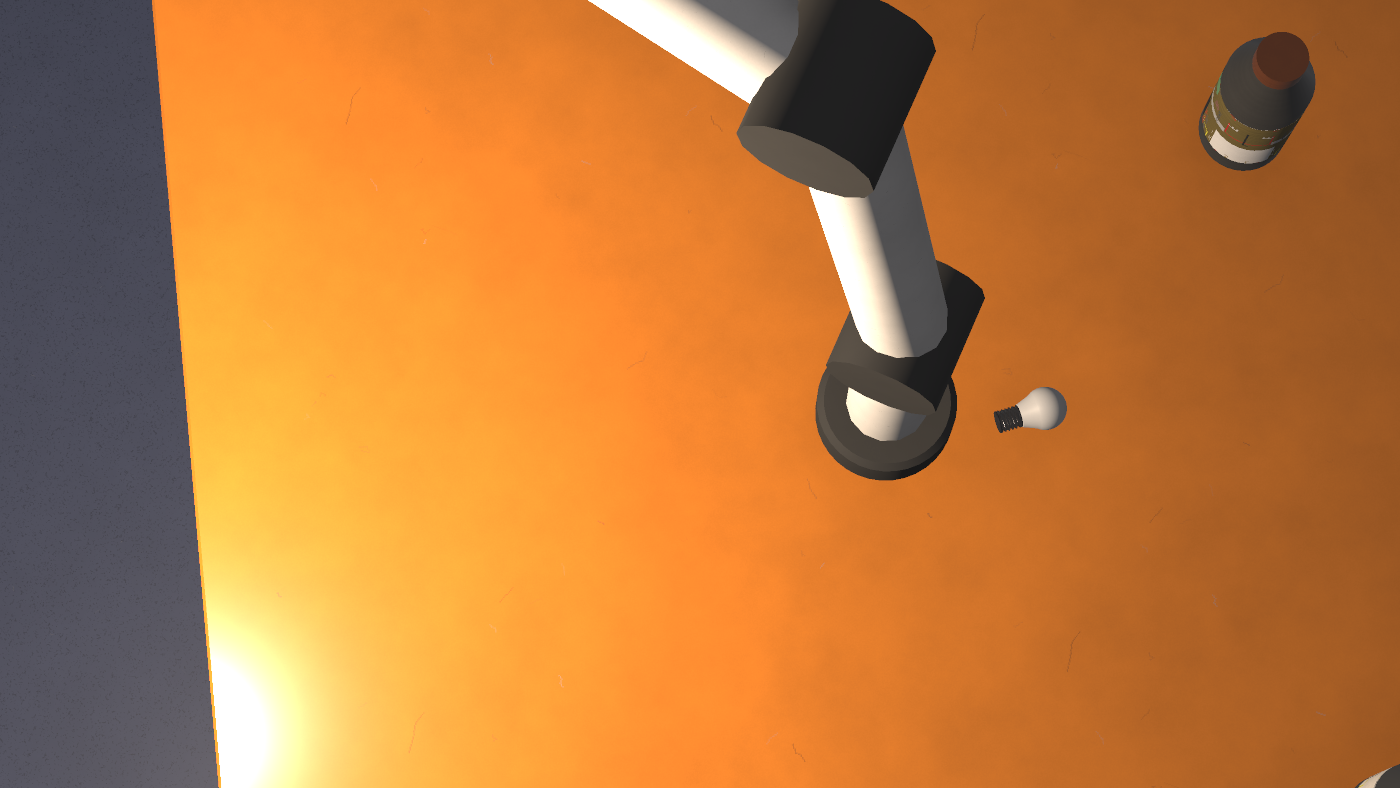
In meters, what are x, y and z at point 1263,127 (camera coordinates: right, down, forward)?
(0.327, -0.155, 1.682)

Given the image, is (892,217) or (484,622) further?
(484,622)

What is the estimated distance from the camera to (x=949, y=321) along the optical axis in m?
1.51

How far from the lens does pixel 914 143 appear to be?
1.77 m

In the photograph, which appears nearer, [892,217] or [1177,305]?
[892,217]

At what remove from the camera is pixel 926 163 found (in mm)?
1764

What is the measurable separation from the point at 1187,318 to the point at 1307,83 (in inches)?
6.40

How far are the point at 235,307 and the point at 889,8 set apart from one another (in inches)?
25.92

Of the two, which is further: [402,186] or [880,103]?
[402,186]

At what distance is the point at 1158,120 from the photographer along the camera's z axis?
1770 millimetres

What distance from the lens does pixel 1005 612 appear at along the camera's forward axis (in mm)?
1701

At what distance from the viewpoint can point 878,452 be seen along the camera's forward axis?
168.7 centimetres

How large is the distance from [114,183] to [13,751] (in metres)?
0.52

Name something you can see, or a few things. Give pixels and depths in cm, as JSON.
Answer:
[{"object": "bottle", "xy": [1257, 101], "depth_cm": 166.4}]

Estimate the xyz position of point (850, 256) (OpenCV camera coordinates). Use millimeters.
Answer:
(71, -64, 1359)

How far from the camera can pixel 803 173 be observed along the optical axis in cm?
123.5

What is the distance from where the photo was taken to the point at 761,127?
120.0 centimetres

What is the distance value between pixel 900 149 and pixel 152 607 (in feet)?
4.69
